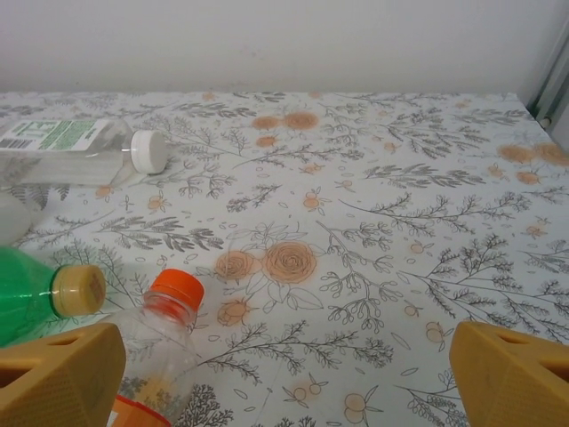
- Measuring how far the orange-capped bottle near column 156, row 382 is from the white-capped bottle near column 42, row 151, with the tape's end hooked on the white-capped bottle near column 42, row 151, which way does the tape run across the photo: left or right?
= right
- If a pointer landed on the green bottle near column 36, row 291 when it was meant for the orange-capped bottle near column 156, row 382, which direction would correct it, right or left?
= right
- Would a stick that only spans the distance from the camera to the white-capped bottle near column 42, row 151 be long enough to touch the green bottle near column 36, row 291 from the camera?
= yes
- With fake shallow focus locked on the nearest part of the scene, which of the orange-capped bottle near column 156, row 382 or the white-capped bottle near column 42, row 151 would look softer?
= the white-capped bottle
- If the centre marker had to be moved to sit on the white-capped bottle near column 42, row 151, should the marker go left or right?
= left
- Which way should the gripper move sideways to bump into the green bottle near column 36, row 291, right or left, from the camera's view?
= left
